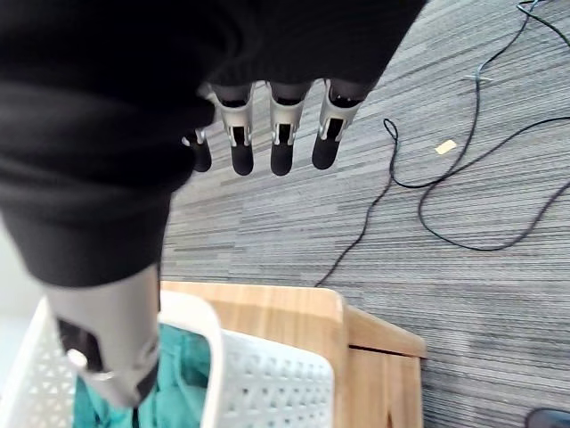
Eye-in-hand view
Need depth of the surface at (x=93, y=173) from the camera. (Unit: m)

0.043

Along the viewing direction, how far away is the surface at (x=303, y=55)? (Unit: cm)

6.6

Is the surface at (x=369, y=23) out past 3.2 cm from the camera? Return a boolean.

true

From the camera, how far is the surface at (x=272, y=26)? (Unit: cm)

5.5

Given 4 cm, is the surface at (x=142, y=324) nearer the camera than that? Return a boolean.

false

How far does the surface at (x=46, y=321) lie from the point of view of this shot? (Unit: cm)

22.4

